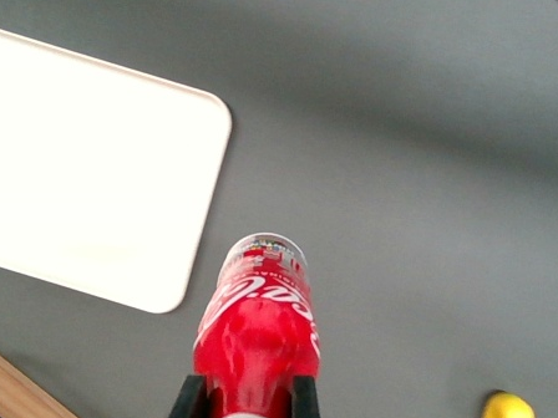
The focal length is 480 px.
**Question:** How far from the camera would you say pixel <264, 396> is in centimeters? Just the number.
**Answer:** 14.1

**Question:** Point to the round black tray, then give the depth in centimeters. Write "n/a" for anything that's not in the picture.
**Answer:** n/a

**Question:** Find the depth of the tray located at <42, 157>. (in centimeters) Just the number. Write "n/a" for anything that's not in the picture.
**Answer:** 56.2

**Question:** Where along the depth axis is the coke bottle, counting from the camera in centimeters? Just the number. Write "n/a" for anything that's not in the picture.
**Answer:** 16.0

**Question:** Estimate the distance from the camera to pixel <496, 81>. (in centimeters) Just the number.
**Answer:** 55.9

